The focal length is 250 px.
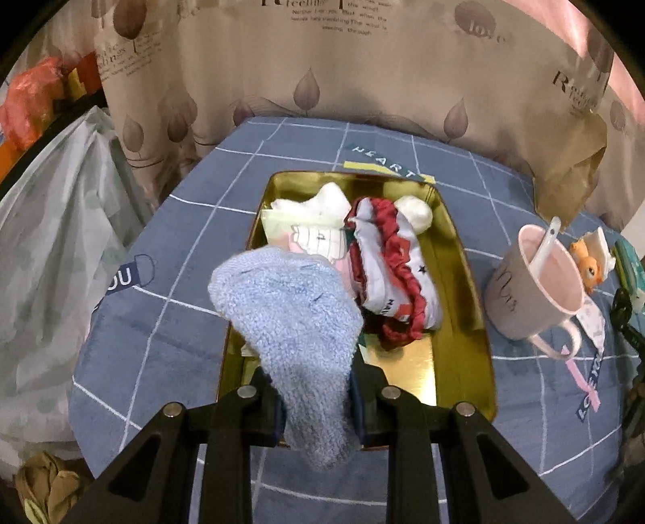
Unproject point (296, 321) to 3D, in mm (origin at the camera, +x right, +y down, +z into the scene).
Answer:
(-8, 17, 96)

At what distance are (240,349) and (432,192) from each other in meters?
0.235

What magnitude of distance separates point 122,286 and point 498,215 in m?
0.487

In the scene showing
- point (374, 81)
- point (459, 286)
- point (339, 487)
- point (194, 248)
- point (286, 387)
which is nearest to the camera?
point (286, 387)

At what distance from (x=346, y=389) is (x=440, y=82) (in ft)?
1.603

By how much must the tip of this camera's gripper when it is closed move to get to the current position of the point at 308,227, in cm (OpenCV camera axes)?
(-0.8, -7.4, 6.0)

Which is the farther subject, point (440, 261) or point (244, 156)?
point (244, 156)

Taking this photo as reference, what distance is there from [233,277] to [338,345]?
0.051 meters

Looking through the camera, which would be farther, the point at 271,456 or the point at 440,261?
the point at 440,261

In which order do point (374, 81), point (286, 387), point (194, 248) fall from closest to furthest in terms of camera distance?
1. point (286, 387)
2. point (194, 248)
3. point (374, 81)

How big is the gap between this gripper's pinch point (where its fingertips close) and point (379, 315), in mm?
68

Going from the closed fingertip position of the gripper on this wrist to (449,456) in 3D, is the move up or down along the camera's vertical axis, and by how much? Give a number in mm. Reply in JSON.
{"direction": "down", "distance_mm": 21}

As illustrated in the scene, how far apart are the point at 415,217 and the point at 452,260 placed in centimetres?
5.9

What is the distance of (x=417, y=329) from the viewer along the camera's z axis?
167 mm

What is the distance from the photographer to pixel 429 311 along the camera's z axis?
0.178 meters

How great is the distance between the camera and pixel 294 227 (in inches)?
7.47

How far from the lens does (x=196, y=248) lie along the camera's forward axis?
0.239 m

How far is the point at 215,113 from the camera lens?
0.402 meters

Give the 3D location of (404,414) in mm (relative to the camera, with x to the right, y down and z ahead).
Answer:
(26, 42, 64)

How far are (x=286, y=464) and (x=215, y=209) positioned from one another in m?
0.269

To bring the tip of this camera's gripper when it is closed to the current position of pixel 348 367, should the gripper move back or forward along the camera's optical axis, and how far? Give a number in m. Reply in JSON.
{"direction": "back", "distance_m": 0.034}

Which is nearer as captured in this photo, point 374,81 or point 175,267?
point 175,267

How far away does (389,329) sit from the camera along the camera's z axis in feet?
0.577

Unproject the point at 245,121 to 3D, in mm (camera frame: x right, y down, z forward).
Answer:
(-150, -322, 419)

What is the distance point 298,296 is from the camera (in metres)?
0.098

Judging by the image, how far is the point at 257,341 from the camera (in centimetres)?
9.0

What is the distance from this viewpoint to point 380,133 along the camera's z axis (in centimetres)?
38.9
